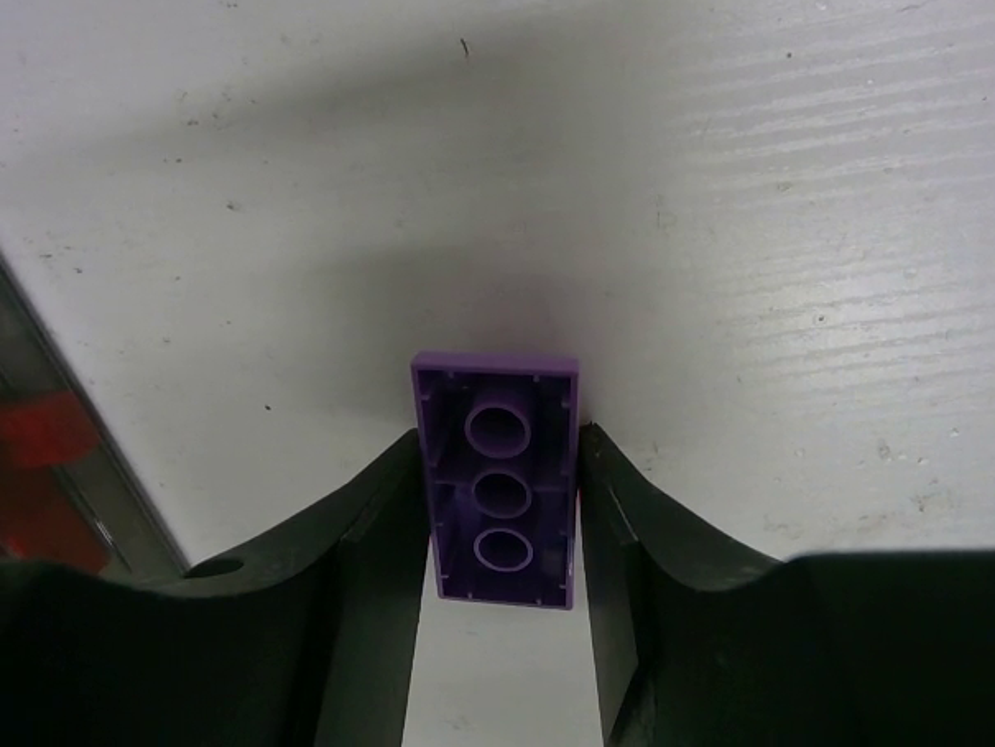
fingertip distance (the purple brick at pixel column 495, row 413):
16 millimetres
